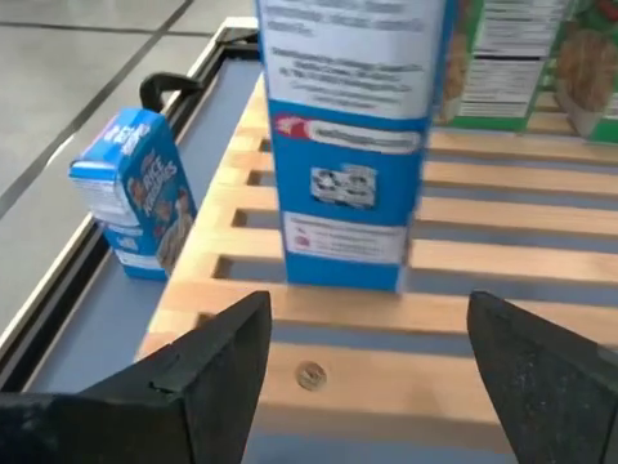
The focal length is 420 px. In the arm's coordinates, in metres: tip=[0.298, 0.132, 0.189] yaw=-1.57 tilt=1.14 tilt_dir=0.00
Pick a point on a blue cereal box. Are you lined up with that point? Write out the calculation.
Blue cereal box: at (128, 175)
Going straight down, the gripper lands at: (366, 367)
Gap right in the picture ≈ -0.149 m
Gap up in the picture ≈ 0.161 m
Picture right, in the arm's axes = (cos(yaw), sin(yaw)) = (cos(-1.57), sin(-1.57)) = (0.001, -1.000)
Picture up, in the arm's axes = (-sin(yaw), cos(yaw)) = (1.000, 0.001)
Move = gap right · picture right + gap up · picture up = -0.149 · (0.001, -1.000) + 0.161 · (1.000, 0.001) = (0.161, 0.149) m
Target = tip + move = (0.298, 0.132) + (0.161, 0.149) = (0.459, 0.281) m
Distance to move = √(0.161² + 0.149²) = 0.219 m
Lined up (within 0.02 m)? 0.219 ≥ 0.02, so no
